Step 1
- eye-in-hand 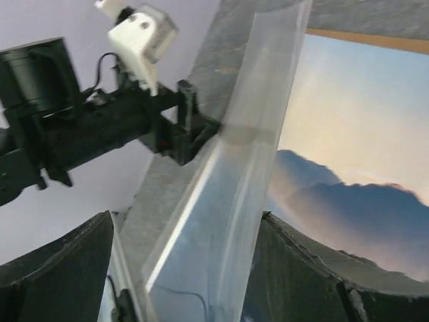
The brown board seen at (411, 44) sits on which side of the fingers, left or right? right
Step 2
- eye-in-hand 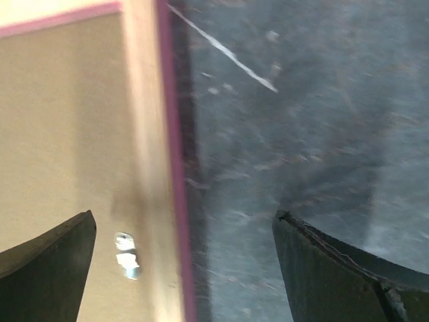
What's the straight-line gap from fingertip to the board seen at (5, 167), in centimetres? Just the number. 11.7
